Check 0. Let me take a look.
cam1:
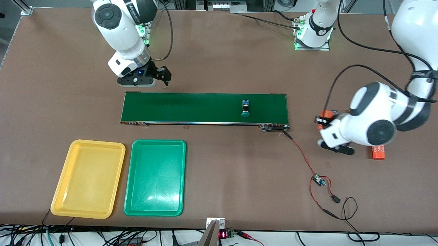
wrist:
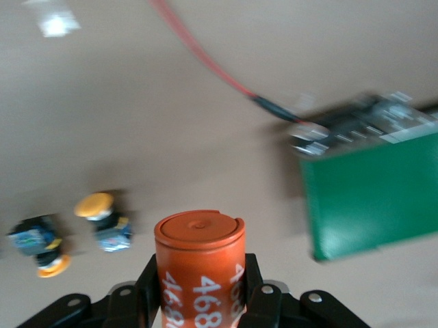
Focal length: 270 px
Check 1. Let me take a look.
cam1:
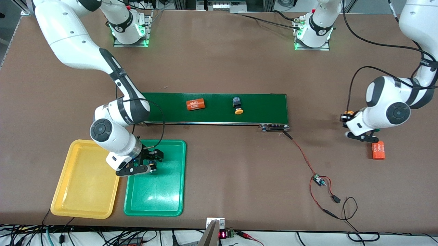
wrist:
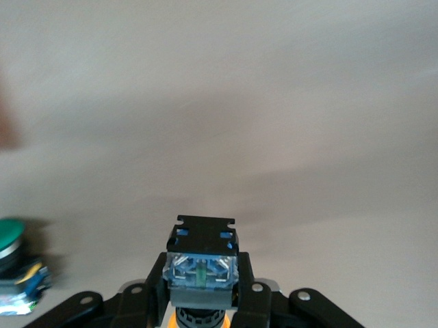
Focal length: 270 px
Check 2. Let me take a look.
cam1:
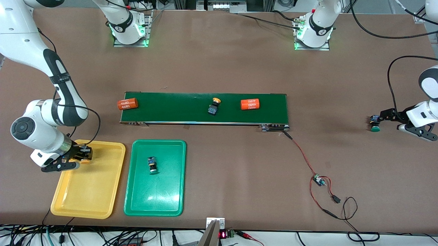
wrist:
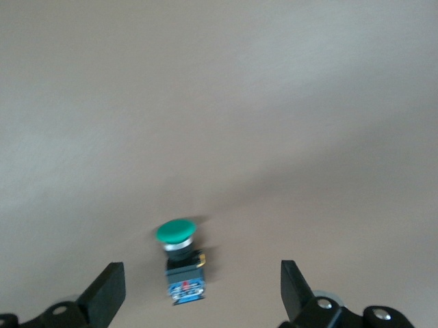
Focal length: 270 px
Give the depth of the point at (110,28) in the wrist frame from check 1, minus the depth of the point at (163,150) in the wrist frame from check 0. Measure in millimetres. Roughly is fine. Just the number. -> -149
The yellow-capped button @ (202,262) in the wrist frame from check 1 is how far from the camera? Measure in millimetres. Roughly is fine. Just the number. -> 129
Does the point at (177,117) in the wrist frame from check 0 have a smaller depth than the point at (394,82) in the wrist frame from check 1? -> No
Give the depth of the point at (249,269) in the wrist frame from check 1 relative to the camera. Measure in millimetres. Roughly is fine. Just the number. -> 138
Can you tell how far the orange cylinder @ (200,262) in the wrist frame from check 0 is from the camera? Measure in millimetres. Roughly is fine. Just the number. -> 116
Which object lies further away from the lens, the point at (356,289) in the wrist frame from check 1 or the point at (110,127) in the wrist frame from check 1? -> point at (356,289) in the wrist frame from check 1
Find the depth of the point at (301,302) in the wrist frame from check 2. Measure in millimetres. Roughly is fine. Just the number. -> 114
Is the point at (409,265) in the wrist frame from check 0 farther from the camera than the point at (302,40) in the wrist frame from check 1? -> Yes
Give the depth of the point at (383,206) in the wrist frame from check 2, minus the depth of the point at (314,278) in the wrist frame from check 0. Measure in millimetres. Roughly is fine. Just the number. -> -147
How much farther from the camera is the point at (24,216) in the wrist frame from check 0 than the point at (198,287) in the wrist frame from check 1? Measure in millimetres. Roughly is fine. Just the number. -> 215
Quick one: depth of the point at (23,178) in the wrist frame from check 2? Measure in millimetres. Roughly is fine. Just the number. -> 256
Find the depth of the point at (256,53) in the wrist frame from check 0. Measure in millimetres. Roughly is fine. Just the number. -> 267
